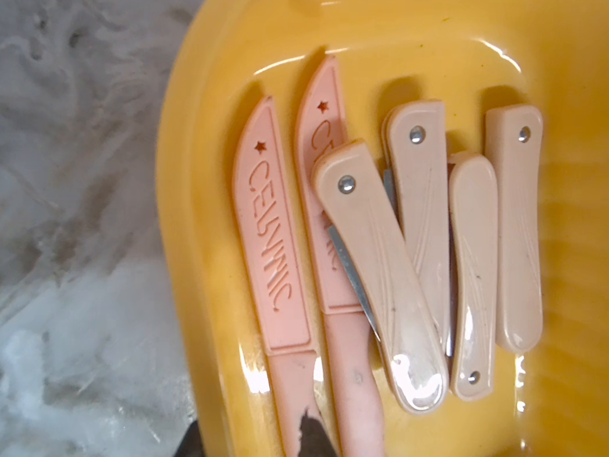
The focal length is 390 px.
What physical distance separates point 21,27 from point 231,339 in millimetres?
115

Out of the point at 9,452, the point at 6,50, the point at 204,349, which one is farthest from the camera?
the point at 9,452

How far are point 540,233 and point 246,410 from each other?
141 mm

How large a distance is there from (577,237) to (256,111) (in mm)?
136

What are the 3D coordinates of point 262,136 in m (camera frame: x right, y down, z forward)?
(-0.015, -0.029, 0.130)

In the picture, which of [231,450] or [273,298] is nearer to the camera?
[231,450]

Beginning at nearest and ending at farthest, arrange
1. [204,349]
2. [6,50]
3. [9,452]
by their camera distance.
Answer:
[204,349], [6,50], [9,452]

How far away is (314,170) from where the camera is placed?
0.437ft

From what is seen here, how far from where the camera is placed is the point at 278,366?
14.5 cm

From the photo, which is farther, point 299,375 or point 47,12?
point 299,375

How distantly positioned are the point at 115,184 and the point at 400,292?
4.14 inches

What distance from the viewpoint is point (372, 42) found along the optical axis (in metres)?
0.140

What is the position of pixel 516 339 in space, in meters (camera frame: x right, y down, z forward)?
(0.086, 0.043, 0.176)

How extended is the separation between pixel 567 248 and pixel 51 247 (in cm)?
19.5

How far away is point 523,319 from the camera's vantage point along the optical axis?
0.574 feet

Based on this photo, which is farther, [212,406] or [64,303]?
[64,303]

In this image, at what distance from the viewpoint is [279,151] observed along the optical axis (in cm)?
13.2

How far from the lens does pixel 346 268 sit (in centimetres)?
14.4

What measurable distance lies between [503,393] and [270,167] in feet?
0.497

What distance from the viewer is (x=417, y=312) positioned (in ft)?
0.495

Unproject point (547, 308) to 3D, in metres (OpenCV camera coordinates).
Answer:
(0.104, 0.032, 0.186)

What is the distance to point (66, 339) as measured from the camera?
0.124 meters

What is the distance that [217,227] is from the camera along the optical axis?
0.134 meters
